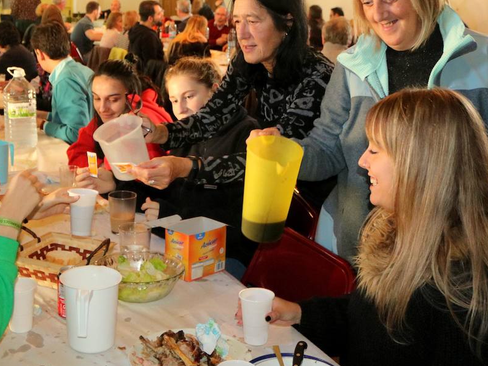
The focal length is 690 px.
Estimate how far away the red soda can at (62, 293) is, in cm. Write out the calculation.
Edges: (68, 265), (61, 317)
Physical size ≈ 13.1 cm
Size in pixels = √((68 − 61)² + (317 − 265)²) = 52 px
Distance = focal length × physical size / size in pixels = 690 × 13.1 / 52 = 173.8 cm
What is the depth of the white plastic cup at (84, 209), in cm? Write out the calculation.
Edges: (83, 188), (83, 236)
Physical size ≈ 16.4 cm
Size in pixels = 236 − 188 = 48 px
Distance = focal length × physical size / size in pixels = 690 × 16.4 / 48 = 235.7 cm
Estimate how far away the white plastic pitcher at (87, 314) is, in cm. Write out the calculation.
Edges: (90, 265), (90, 354)
Physical size ≈ 19.9 cm
Size in pixels = 354 − 265 = 89 px
Distance = focal length × physical size / size in pixels = 690 × 19.9 / 89 = 154.3 cm
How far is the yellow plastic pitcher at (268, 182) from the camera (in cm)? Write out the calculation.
Edges: (276, 134), (268, 243)
Physical size ≈ 30.5 cm
Size in pixels = √((276 − 268)² + (243 − 134)²) = 109 px
Distance = focal length × physical size / size in pixels = 690 × 30.5 / 109 = 193.1 cm
